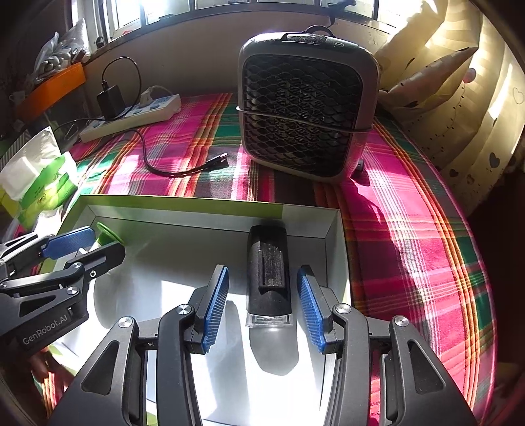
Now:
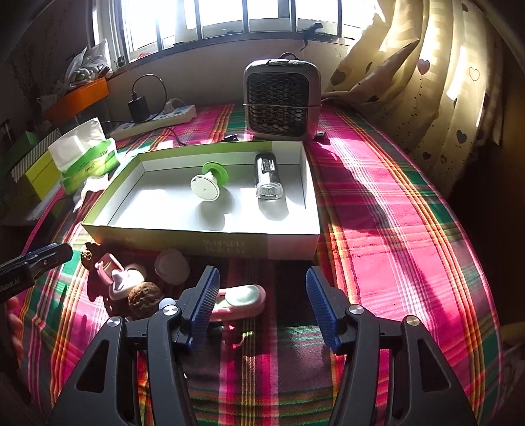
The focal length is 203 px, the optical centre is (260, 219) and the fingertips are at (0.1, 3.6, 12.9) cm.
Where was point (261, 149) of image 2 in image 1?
[263, 215]
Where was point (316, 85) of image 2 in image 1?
[372, 90]
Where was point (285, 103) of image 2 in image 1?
[313, 118]
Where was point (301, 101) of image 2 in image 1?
[342, 119]
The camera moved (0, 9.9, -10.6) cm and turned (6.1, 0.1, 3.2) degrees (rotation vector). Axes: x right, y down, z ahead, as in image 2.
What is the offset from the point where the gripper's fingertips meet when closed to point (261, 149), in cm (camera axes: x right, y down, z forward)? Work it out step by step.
Match in image 1: (263, 215)
Lens distortion: small
Without the rotation = (263, 215) rotated by (-6.1, -0.1, -3.2) degrees = (263, 236)
Disparity in y = 236 - 149 = 87 px
Pixels from centre = 236 - 219 = 17 px
Depth = (focal length * move down - pixels from centre * move ahead) / disparity = (203 * 9.9 - 17 * (-10.6)) / 87 = (2009.7 - (-180.2)) / 87 = 2189.9 / 87 = 25.2 cm
Right of the camera: about 0.1 cm
Down from the camera: about -9.1 cm
Offset = (right, down, depth) - fingertips = (0.1, -9.1, 25.2) - (0.1, 3.6, 12.9) = (0.0, -12.7, 12.3) cm
Between the fingers? no
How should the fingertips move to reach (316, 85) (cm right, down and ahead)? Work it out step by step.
Match in image 1: (372, 90)
Lens distortion: too large to triangulate
Depth by eye: about 22.1 cm
Right of the camera: about 7.5 cm
Down from the camera: about -18.2 cm
Offset = (right, down, depth) - fingertips = (7.5, -18.2, 22.1) - (0.1, 3.6, 12.9) = (7.4, -21.8, 9.2) cm
Between the fingers? no
